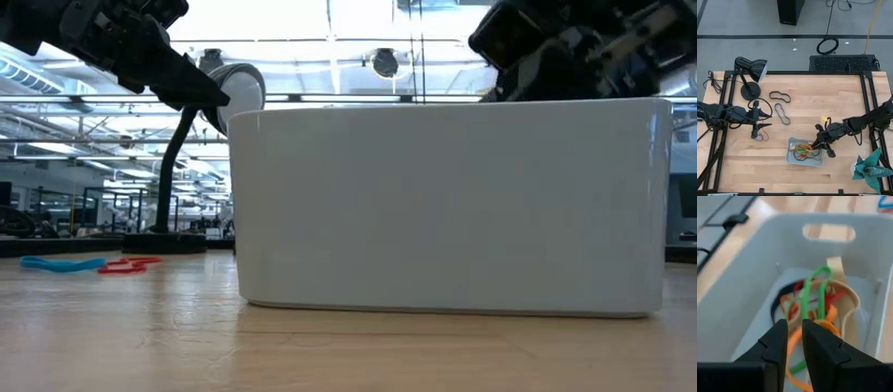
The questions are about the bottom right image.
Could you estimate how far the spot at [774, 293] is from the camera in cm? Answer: 23.7 centimeters
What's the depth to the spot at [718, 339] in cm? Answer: 16.8 centimeters
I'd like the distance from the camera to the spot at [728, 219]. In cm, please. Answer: 38.6 centimeters
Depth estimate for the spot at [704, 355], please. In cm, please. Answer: 15.3 centimeters
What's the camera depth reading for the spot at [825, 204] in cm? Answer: 36.8 centimeters
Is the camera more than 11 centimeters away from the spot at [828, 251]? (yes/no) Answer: Yes
